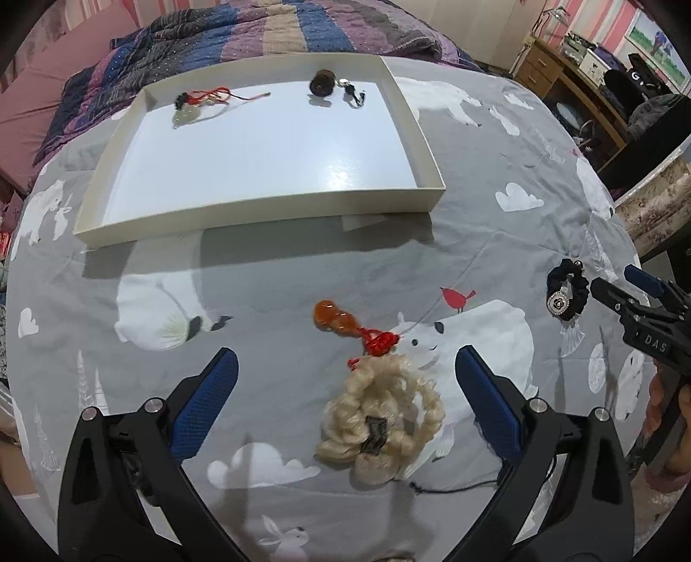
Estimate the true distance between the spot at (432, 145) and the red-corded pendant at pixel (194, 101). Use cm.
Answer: 27.6 centimetres
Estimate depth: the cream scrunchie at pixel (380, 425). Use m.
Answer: 0.150 metres
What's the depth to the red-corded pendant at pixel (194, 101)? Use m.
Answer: 0.223 metres
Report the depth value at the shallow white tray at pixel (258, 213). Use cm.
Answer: 18.7 centimetres
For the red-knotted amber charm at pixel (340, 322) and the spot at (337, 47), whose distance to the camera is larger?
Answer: the spot at (337, 47)
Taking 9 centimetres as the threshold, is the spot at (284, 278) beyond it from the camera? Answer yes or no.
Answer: yes
